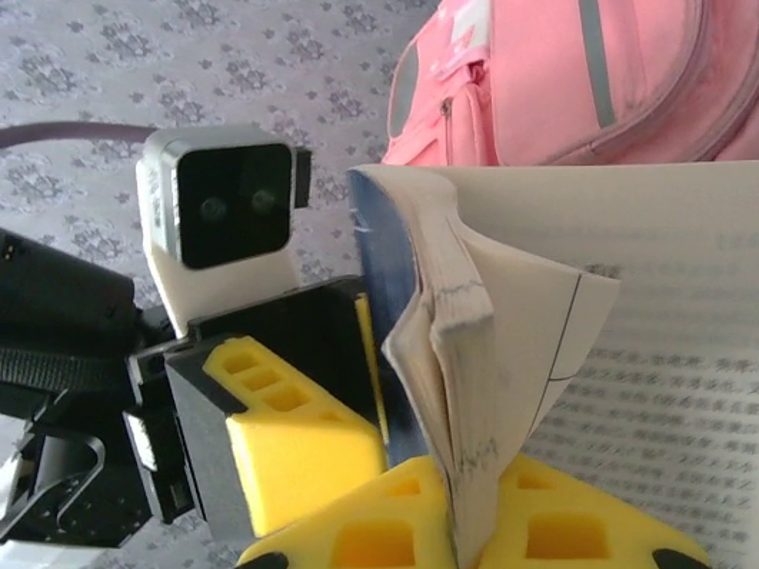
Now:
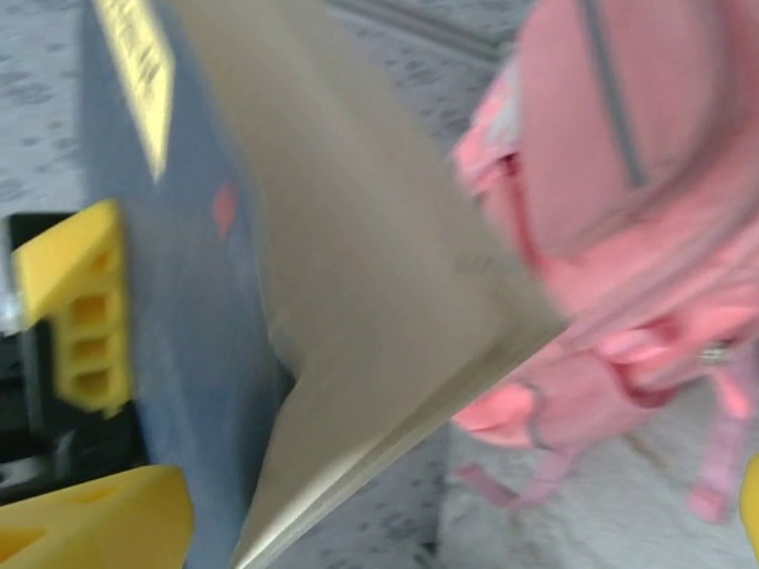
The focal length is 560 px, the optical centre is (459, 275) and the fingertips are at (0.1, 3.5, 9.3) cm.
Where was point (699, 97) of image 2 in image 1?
[675, 45]
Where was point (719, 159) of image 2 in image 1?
[683, 108]
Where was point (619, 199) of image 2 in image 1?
[586, 135]
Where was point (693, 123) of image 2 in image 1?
[665, 72]
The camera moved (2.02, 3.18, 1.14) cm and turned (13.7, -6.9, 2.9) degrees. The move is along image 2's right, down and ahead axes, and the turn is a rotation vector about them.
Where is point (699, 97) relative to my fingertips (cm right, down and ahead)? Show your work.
Same point in image 1: (675, 45)
Lens distortion: small
Corrected for the turn = (675, 45) rotated by (-13.7, 6.9, -2.9) degrees = (730, 170)
Disparity in y = 170 − 97 = 73 px
Pixels from centre = 170 − 275 = -105 px
Depth = (focal length × move down − pixels from centre × move ahead) ÷ disparity = (560 × 3.18 − (-105) × 1.14) ÷ 73 = (1780.8 − (-119.7)) ÷ 73 = 1900.5 ÷ 73 = 26.0 cm
Right of the camera ≈ 11.3 cm
Down from the camera ≈ -8.3 cm
Offset = (right, down, depth) − fingertips = (11.3, -8.3, 26.0) − (0.1, 3.5, 9.3) = (11.2, -11.8, 16.7) cm
Between the fingers? no
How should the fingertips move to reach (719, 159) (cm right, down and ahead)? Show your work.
Same point in image 1: (683, 108)
Lens distortion: small
Corrected for the turn = (683, 108) rotated by (-13.7, 6.9, -2.9) degrees = (748, 229)
Disparity in y = 229 − 159 = 70 px
Pixels from centre = 229 − 275 = -46 px
Depth = (focal length × move down − pixels from centre × move ahead) ÷ disparity = (560 × 3.18 − (-46) × 1.14) ÷ 70 = (1780.8 − (-52.44)) ÷ 70 = 1833.24 ÷ 70 = 26.2 cm
Right of the camera = (x − centre x) × depth ÷ focal length = (719 − 459) × 26.2 ÷ 560 = 12.2 cm
Down from the camera = (y − centre y) × depth ÷ focal length = (159 − 275) × 26.2 ÷ 560 = -5.4 cm
Offset = (right, down, depth) − fingertips = (12.2, -5.4, 26.2) − (0.1, 3.5, 9.3) = (12.1, -8.9, 16.9) cm
Between the fingers? no
